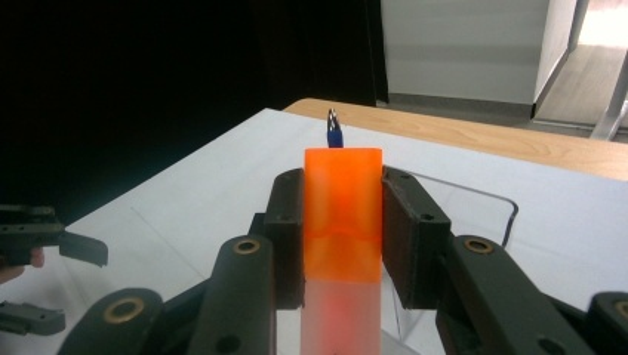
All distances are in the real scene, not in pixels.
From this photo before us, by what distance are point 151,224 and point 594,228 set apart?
1.489 ft

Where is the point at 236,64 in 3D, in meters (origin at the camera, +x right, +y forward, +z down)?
(-0.301, 1.252, -0.440)

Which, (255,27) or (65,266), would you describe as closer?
(65,266)

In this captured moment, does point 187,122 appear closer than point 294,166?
No

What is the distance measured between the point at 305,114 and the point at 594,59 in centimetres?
207.8

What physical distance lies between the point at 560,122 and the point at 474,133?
1330 millimetres

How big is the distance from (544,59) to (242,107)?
4.371ft

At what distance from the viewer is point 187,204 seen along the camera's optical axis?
1.386 ft

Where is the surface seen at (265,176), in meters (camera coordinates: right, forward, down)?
(-0.064, 0.436, 0.000)

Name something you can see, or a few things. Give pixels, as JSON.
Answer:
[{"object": "orange stick", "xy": [342, 215]}]

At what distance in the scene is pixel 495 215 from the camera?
0.554ft

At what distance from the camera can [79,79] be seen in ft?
2.919

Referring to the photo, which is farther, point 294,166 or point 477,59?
point 477,59

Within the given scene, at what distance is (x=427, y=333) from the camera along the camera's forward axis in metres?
0.222

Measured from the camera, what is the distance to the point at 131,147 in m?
1.036

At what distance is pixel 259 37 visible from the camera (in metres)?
1.300

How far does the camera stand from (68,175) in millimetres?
929

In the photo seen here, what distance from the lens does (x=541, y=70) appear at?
140.8 cm
